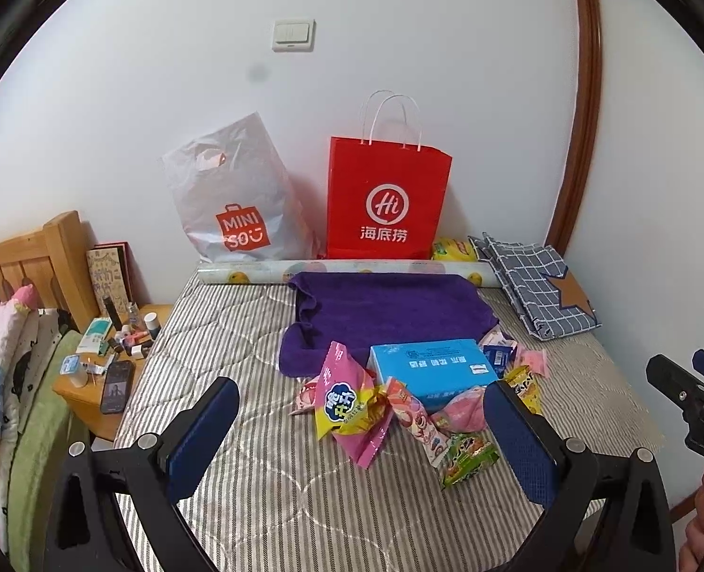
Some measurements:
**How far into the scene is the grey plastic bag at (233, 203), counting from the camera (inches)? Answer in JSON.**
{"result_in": 18.8}

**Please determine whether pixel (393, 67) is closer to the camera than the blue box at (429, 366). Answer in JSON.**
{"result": false}

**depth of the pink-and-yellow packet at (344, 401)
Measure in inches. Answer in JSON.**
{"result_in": 10.3}

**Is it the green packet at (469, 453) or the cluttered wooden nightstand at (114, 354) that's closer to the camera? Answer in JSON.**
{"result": "green packet"}

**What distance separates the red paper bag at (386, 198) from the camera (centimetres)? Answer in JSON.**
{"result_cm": 55.4}

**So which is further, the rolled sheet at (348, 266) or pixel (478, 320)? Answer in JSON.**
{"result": "rolled sheet at (348, 266)"}

